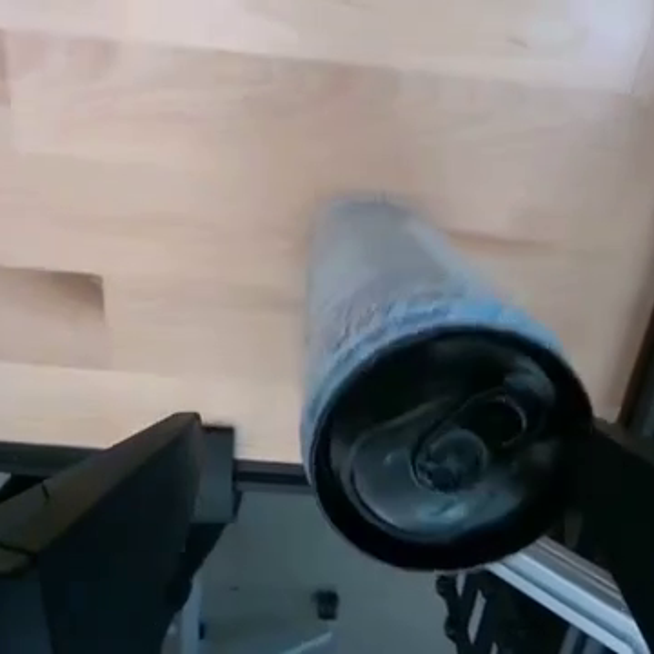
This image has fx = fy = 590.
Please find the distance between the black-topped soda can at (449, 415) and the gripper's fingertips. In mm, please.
~12 millimetres
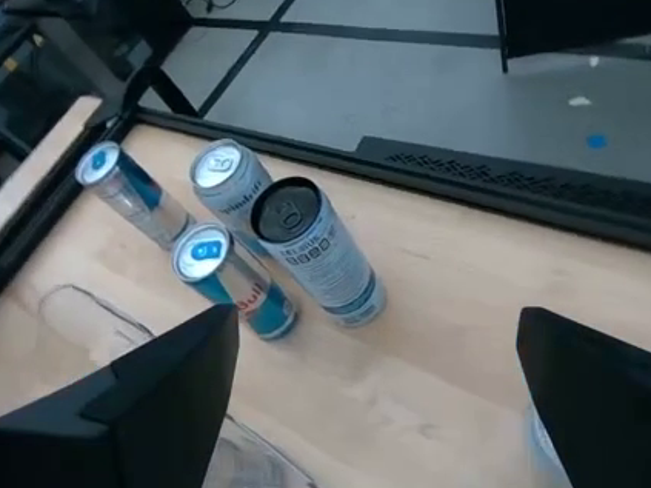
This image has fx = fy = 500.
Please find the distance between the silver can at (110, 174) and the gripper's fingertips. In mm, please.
~449 millimetres
